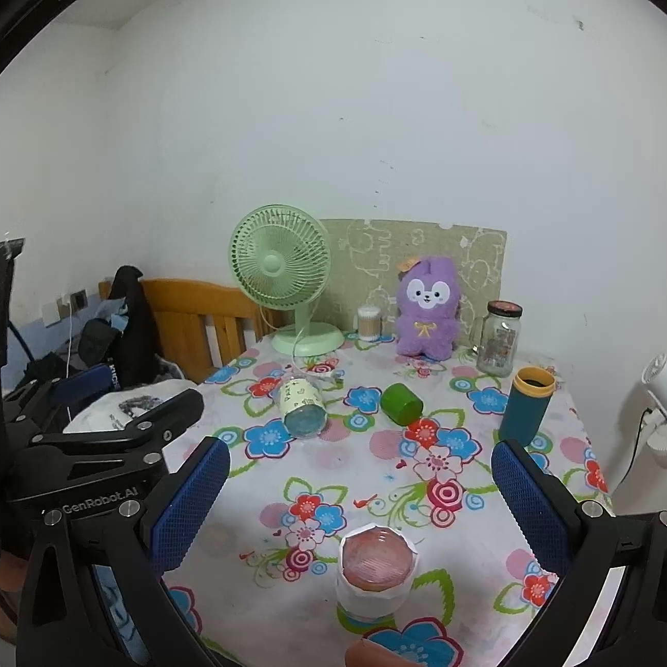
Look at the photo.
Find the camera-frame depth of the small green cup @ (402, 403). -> roughly 44.4cm
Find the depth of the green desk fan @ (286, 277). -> roughly 57.1cm
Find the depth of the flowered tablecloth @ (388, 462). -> roughly 39.2cm
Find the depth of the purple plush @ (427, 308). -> roughly 63.2cm
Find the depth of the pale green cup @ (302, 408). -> roughly 40.6cm
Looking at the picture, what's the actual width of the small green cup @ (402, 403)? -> roughly 6.8cm
